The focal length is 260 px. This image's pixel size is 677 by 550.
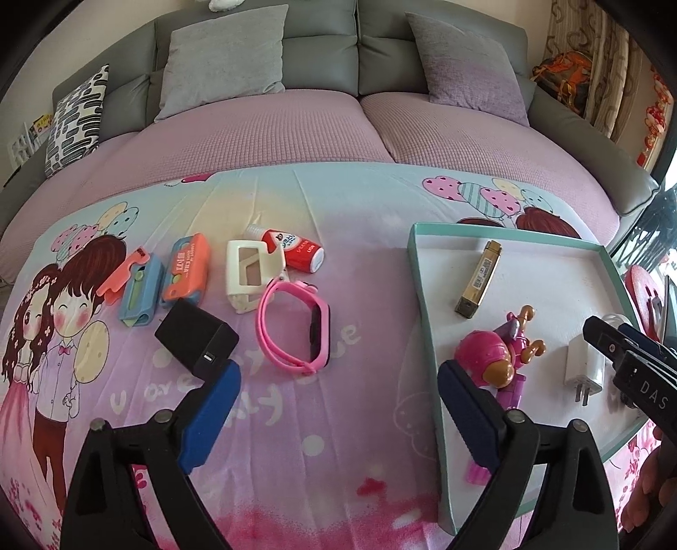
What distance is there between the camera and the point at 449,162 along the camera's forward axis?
37.9 centimetres

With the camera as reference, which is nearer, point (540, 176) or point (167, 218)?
point (167, 218)

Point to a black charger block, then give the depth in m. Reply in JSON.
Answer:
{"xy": [194, 336], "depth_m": 0.151}

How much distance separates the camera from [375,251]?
0.224 m

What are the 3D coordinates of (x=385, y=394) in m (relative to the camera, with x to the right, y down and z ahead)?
(0.031, 0.067, 0.159)

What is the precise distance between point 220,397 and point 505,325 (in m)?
0.176

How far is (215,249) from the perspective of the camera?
22.2cm

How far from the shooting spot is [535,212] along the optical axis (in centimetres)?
26.9

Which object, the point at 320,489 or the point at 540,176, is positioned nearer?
the point at 320,489

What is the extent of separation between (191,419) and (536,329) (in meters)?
0.246

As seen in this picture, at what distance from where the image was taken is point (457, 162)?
0.377 metres

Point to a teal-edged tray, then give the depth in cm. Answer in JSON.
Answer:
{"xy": [423, 303], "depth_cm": 16.9}

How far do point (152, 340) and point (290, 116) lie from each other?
474 mm

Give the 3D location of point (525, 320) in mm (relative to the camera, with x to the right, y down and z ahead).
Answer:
(140, 22, 156)

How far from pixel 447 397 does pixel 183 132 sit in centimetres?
63.1

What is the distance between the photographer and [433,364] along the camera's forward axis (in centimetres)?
14.7

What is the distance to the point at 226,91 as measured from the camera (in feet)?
1.661

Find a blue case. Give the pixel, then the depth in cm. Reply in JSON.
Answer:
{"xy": [138, 292], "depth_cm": 17.9}

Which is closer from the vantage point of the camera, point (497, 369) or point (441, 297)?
point (497, 369)

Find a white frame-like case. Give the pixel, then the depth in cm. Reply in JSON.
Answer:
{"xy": [251, 276], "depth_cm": 18.2}

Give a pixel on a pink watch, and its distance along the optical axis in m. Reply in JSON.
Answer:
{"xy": [295, 325], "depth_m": 0.186}

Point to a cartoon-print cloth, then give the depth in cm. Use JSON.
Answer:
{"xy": [339, 262], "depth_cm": 21.7}

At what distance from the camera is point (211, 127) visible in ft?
1.345
